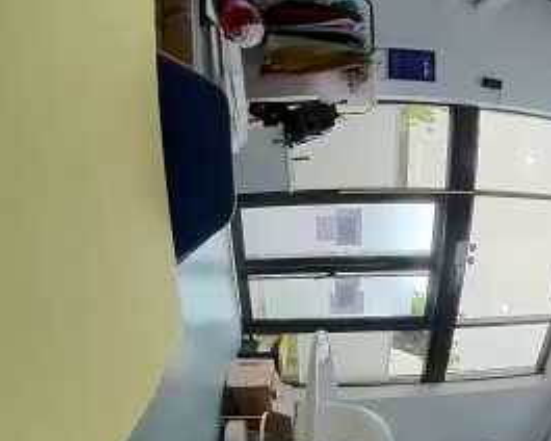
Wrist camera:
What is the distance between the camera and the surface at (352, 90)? 257.6 centimetres
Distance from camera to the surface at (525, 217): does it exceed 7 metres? no
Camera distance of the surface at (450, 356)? 353.0 centimetres
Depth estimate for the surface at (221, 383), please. 275.5 centimetres
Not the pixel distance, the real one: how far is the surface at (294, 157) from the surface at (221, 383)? 238.0 centimetres
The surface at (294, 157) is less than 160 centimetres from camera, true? no
